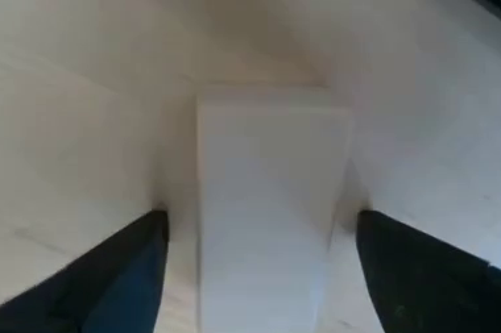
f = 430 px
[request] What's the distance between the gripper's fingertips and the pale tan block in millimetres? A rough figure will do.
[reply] 14
